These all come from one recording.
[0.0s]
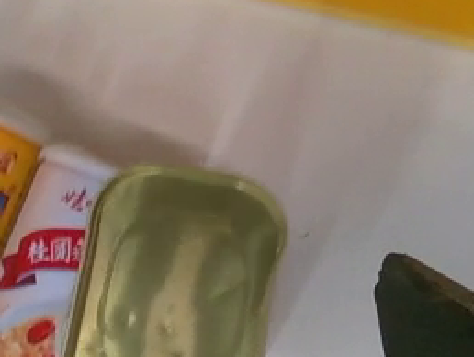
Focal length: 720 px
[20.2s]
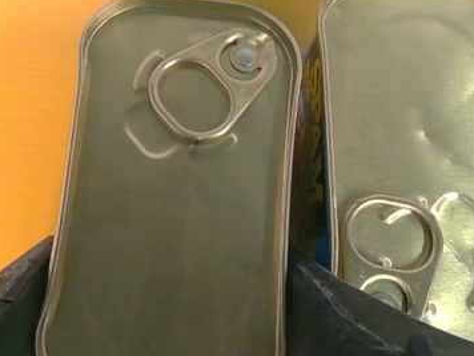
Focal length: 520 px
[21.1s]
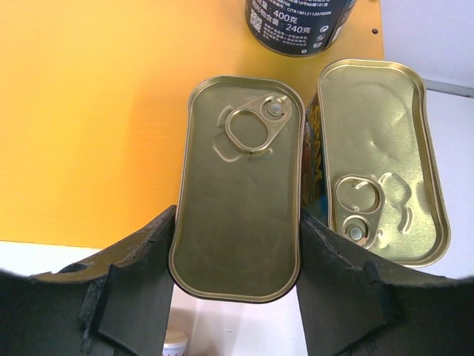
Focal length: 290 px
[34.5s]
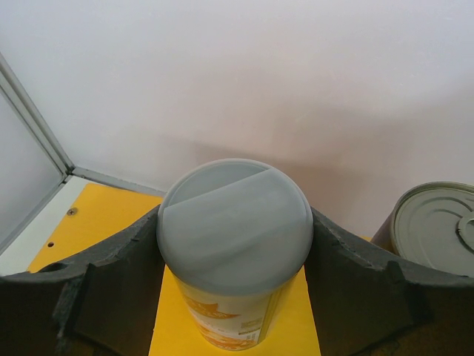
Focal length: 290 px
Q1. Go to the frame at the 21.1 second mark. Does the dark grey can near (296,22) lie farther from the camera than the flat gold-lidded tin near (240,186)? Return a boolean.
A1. True

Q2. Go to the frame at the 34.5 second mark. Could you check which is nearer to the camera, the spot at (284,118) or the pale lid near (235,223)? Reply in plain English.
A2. The pale lid near (235,223).

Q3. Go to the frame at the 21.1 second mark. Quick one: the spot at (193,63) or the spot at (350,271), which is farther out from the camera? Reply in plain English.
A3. The spot at (193,63) lies farther out.

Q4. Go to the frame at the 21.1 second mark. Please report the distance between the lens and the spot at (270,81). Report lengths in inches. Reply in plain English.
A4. Depth: 5.1 inches.

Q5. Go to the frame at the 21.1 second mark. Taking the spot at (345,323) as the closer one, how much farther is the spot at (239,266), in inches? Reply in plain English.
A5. The gap is 1.5 inches.

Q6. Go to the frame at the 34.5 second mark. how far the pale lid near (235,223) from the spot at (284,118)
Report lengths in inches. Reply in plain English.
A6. Just about 13.9 inches.

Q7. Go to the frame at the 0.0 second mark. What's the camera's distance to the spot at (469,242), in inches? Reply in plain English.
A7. Roughly 14.2 inches.

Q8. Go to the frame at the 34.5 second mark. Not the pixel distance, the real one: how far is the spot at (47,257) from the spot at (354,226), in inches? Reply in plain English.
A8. Roughly 20.9 inches.

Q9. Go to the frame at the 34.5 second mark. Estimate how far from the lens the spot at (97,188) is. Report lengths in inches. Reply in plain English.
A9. Somewhere near 11.1 inches.

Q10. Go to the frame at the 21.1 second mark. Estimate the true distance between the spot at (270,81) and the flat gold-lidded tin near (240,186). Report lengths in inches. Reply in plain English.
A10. It comes to 1.9 inches.

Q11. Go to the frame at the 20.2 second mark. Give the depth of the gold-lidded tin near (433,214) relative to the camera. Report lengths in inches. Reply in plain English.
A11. Roughly 5.1 inches from the viewpoint.

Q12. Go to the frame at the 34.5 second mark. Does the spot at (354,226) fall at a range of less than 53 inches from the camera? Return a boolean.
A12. True

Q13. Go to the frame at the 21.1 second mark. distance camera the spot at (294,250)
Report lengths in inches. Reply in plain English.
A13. It's roughly 4.4 inches from the lens.

